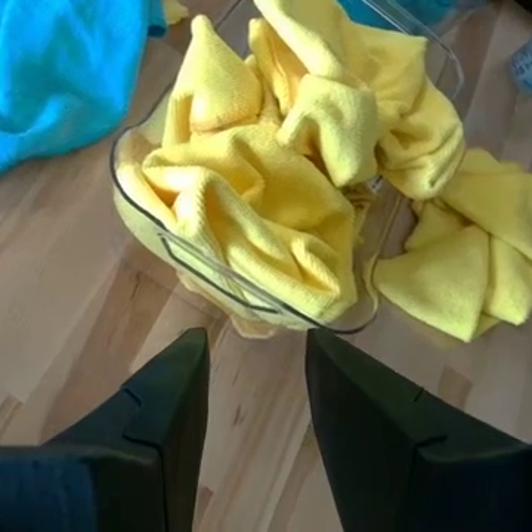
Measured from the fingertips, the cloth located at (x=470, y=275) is 35.2 cm away.
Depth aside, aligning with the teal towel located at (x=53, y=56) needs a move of 12.6 cm left and 8.2 cm up.
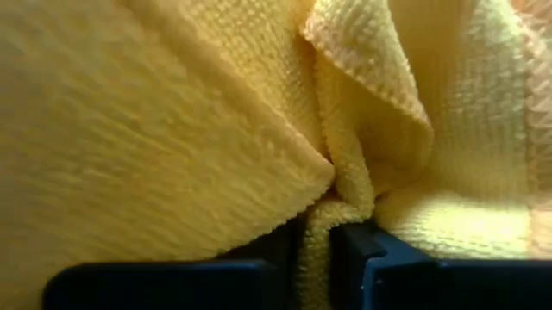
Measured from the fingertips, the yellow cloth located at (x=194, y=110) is 6.9 cm away.
